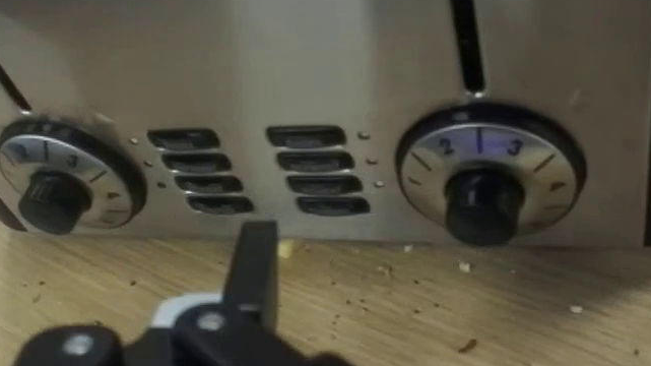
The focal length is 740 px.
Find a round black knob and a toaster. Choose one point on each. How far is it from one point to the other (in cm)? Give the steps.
Round black knob: pixel (55, 199), depth ≈ 23.7 cm
Toaster: pixel (362, 14), depth ≈ 17.8 cm
Offset in the image plane ≈ 10.7 cm
Depth offset = 23.7 − 17.8 = 5.9 cm
Distance = √(offset in the image plane² + depth offset²) = √(10.7² + 5.9²) = 12.2 cm
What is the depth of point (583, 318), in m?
0.221
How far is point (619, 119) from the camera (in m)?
0.182
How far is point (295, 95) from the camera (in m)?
0.202
